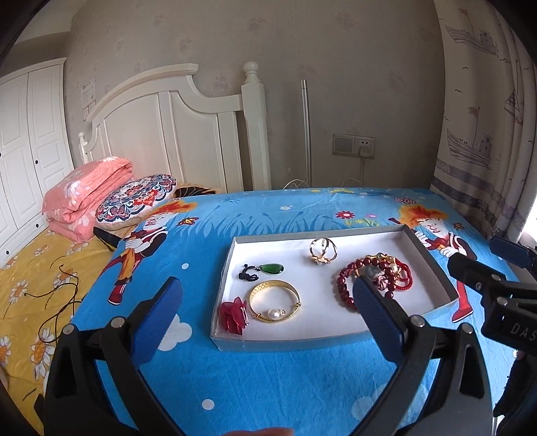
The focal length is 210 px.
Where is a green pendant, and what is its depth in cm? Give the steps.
Location: (271, 268)
Edges: (260, 268), (283, 268)
Size in the image = 283 - 260 = 23 px
True size ~ 3.3 cm
Distance from the camera = focal length * true size / size in the image = 210 * 3.3 / 23 = 30.1 cm
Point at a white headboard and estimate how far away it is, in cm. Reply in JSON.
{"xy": [155, 120], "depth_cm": 84.8}
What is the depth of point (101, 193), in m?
0.818
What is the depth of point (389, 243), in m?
0.307
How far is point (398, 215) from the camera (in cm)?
39.2
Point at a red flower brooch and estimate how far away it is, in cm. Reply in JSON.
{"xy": [234, 318], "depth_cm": 18.5}
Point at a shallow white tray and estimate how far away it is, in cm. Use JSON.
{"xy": [323, 321], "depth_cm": 21.1}
